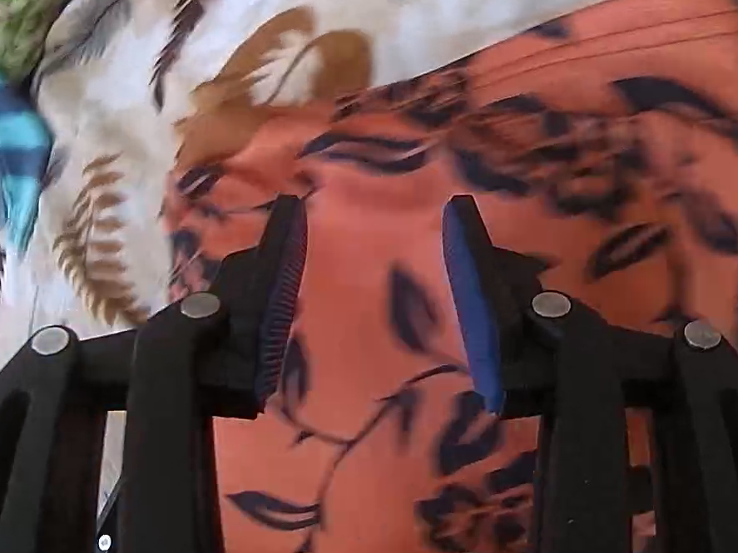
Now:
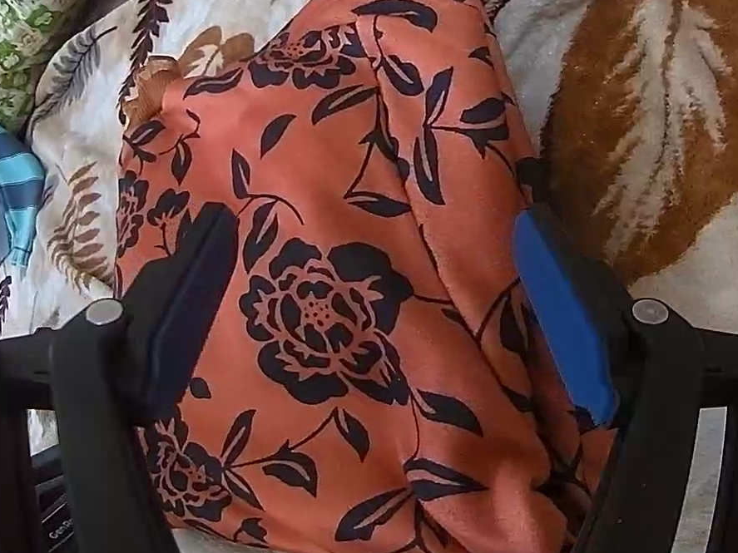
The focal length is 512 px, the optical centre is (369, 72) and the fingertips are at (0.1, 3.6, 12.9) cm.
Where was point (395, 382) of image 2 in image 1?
out of view
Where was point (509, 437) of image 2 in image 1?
out of view
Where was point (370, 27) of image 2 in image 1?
[663, 133]
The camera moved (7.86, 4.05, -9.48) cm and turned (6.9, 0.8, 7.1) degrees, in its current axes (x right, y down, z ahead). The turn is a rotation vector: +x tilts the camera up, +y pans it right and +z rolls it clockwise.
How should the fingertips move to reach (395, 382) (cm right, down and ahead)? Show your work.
In image 1: out of view, so can't triangulate
Depth by eye: about 14.5 cm
Right of the camera: about 0.9 cm
Down from the camera: about 10.1 cm
Offset = (right, down, depth) - fingertips = (0.9, 10.1, 14.5) - (0.1, 3.6, 12.9) = (0.8, 6.5, 1.6) cm
If I closed now, would that point be between the fingertips? no
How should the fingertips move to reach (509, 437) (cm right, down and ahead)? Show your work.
In image 1: out of view, so can't triangulate
Depth by eye: about 11.2 cm
Right of the camera: about 3.9 cm
Down from the camera: about 10.2 cm
Offset = (right, down, depth) - fingertips = (3.9, 10.2, 11.2) - (0.1, 3.6, 12.9) = (3.8, 6.6, -1.7) cm
If I closed now, would that point be between the fingertips? no
